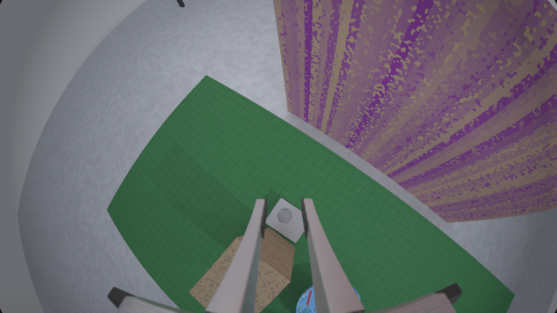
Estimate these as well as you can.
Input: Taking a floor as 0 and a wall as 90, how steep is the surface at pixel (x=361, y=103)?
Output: Approximately 90°
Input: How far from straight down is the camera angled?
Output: Approximately 19°
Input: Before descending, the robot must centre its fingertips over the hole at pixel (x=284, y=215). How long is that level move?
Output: Approximately 1.7 centimeters
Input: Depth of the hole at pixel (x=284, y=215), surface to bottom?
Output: Approximately 2.2 centimeters
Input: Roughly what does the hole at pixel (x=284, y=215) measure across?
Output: Approximately 2.8 centimeters
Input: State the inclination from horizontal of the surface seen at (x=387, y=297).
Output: Approximately 0°
